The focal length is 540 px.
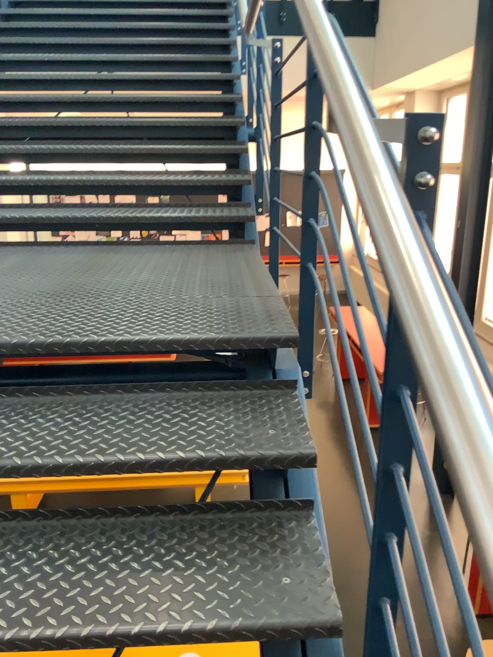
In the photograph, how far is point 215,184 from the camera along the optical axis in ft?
10.7

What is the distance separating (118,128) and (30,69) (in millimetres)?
1158

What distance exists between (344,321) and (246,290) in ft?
2.37

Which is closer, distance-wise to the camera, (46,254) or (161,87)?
(46,254)

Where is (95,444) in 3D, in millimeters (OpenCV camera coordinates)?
(-338, 276, 1222)

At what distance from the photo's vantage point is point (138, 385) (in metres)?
1.49

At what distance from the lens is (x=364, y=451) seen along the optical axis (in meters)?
1.10

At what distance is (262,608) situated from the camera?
3.25 ft

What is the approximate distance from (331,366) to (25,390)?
820 mm

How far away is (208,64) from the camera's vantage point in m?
4.39

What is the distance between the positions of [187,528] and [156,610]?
0.75ft

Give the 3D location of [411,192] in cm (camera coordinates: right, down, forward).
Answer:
(24, -19, 79)

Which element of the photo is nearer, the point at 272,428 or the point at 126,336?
the point at 272,428

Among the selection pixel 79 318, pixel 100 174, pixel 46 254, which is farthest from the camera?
pixel 100 174

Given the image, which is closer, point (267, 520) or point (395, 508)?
point (395, 508)

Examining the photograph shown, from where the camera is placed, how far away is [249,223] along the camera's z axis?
119 inches

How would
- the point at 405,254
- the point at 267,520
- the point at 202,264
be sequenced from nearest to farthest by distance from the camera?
the point at 405,254
the point at 267,520
the point at 202,264

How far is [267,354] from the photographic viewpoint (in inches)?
63.1

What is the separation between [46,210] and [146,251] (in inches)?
33.5

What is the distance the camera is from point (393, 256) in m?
0.48

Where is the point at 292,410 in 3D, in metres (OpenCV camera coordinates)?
(0.12, 0.23, 1.38)

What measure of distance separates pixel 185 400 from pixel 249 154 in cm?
228

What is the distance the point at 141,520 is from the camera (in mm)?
1229
